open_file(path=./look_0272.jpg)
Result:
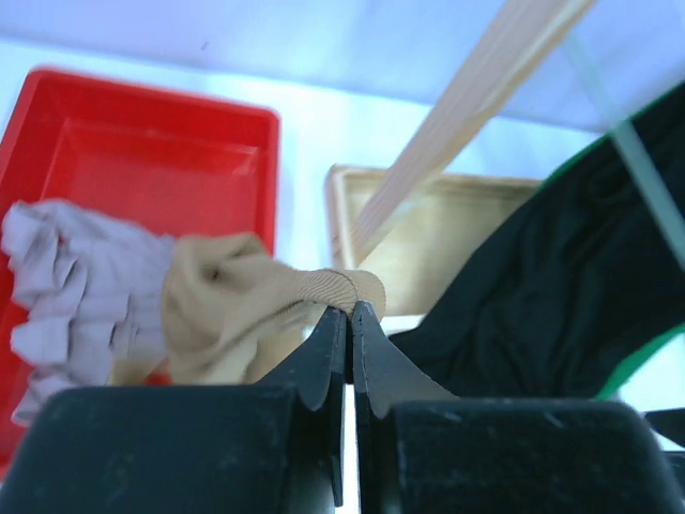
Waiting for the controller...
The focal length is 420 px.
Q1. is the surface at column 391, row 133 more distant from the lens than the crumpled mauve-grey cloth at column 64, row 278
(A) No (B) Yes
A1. B

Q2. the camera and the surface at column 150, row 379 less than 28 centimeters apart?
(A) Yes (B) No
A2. B

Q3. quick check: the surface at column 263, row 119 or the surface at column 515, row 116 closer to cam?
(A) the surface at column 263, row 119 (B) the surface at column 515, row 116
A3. A

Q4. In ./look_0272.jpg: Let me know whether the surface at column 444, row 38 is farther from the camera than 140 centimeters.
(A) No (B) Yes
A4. A

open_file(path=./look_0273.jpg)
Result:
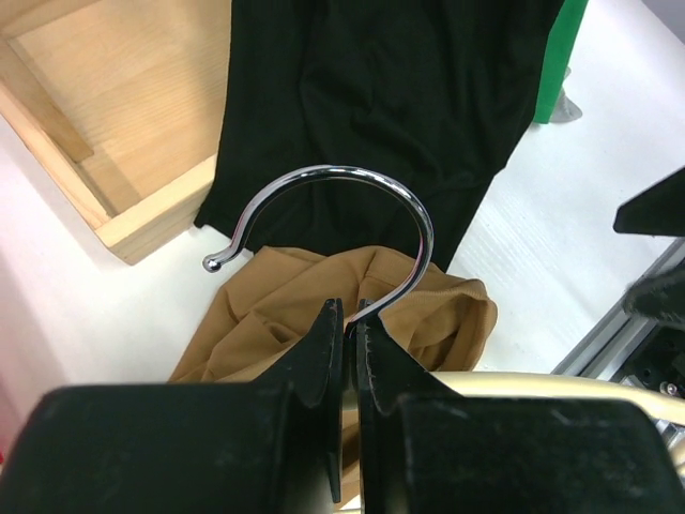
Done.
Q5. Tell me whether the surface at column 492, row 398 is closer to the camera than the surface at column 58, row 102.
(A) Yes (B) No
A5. A

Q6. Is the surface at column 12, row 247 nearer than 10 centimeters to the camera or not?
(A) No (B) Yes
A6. A

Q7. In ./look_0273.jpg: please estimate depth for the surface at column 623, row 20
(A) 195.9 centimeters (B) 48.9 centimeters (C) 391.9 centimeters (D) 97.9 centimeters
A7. B

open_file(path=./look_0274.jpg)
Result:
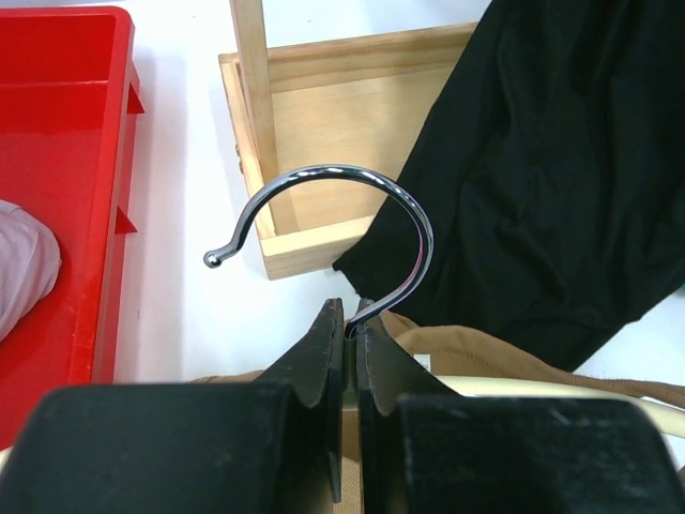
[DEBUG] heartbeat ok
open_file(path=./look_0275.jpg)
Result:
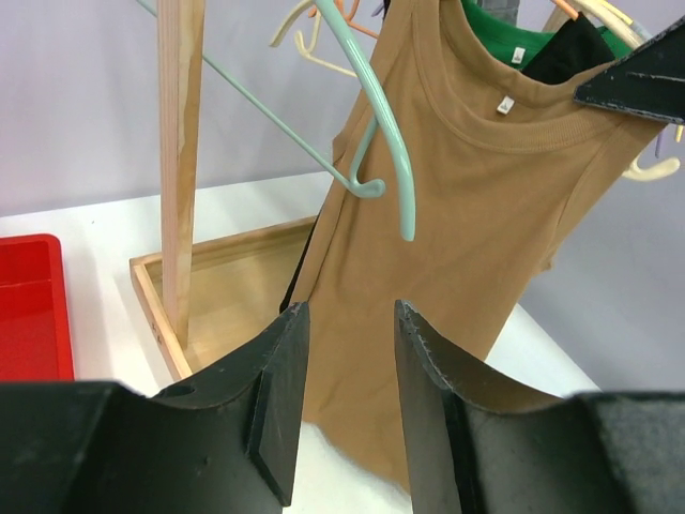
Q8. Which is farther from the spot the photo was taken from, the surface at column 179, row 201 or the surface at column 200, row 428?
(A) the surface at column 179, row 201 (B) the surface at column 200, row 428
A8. A

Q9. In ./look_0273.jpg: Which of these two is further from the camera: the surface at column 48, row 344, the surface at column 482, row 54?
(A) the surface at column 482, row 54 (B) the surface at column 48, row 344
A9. A

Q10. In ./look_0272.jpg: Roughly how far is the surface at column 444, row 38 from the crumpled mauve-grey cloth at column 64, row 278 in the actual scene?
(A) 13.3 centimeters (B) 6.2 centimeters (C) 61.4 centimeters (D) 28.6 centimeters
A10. C

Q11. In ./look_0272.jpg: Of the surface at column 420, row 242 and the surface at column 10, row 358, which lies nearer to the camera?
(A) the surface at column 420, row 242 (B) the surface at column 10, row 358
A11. B

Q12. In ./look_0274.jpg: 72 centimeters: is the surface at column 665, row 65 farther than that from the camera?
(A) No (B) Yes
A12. A

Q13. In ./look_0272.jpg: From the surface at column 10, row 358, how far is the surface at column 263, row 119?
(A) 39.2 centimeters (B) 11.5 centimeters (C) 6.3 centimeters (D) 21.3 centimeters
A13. A

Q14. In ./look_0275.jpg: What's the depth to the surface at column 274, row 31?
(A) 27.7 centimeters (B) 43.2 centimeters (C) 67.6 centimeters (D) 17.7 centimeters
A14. C

